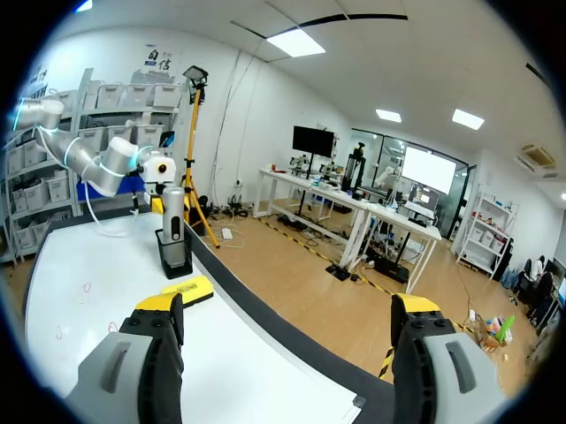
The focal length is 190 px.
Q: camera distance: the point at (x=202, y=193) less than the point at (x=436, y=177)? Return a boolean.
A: False
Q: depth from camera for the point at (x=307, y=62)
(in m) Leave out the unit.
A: 2.40
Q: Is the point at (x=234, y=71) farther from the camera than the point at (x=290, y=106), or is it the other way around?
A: point at (x=290, y=106)
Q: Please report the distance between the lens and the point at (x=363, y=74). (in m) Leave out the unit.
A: 2.32
